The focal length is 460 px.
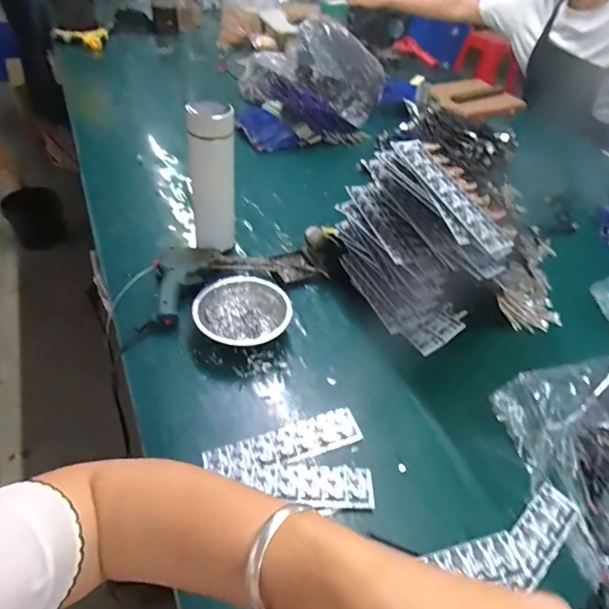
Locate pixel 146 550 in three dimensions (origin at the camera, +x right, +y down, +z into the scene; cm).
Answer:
(-10.3, 16.0, 29.8)

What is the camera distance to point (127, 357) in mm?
589

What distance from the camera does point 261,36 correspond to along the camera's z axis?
1429 mm

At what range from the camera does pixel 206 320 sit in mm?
622

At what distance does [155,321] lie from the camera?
61.7cm

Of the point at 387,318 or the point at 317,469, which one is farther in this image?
the point at 387,318

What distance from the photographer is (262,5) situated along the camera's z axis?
1.470m

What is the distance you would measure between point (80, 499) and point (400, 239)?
1.519 ft

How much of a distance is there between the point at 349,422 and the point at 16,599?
0.359m

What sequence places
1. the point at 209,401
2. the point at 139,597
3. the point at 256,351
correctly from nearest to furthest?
the point at 209,401 < the point at 256,351 < the point at 139,597

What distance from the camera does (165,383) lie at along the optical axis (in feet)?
1.862

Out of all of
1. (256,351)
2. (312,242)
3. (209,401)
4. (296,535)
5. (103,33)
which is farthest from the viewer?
(103,33)

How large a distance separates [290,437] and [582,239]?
70.0cm

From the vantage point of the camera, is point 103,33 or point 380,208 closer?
point 380,208

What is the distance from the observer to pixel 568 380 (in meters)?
0.527

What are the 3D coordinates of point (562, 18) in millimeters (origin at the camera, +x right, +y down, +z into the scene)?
(693, -769, 1235)

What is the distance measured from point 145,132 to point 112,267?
103.7 cm

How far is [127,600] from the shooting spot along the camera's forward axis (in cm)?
94.1

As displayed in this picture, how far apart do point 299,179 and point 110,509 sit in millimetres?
772

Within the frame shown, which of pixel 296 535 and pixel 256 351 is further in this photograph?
pixel 256 351

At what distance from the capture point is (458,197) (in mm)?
516

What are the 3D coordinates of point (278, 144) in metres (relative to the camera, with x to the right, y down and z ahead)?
(-0.059, -0.362, 1.038)

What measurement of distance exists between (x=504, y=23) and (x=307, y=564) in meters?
1.571
